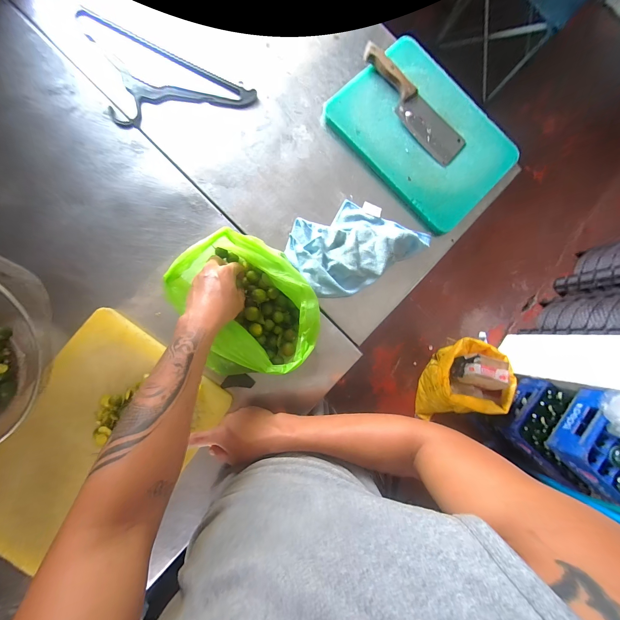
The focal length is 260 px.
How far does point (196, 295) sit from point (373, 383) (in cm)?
116.1

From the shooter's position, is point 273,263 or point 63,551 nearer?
point 63,551

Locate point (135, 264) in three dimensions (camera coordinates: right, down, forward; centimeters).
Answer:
(-35.0, -9.2, 52.9)

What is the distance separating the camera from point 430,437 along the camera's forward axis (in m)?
0.344

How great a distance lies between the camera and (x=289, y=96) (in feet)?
1.910

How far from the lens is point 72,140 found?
1.687ft

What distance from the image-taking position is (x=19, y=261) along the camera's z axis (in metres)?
0.503

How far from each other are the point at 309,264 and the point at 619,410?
3.605 feet

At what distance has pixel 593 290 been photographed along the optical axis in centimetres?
127.1

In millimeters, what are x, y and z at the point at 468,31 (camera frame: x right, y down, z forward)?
(801, -1410, 1336)

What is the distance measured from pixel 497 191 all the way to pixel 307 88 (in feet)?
1.649

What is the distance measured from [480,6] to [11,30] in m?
1.825

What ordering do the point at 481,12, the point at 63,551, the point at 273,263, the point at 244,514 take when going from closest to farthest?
the point at 63,551 → the point at 244,514 → the point at 273,263 → the point at 481,12

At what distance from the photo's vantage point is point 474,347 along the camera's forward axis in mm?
1125

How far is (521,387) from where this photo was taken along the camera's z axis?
3.800 feet

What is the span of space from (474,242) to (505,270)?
0.848ft

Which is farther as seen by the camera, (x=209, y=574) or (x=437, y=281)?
(x=437, y=281)

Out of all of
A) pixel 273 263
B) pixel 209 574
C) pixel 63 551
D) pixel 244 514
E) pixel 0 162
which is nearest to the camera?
pixel 63 551

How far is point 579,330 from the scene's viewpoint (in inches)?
45.64

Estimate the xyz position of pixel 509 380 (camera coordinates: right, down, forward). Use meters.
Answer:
(0.813, 0.287, 1.075)

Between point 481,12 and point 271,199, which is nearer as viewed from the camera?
point 271,199

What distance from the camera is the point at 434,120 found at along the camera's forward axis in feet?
1.945

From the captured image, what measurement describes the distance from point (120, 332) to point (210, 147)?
0.412m
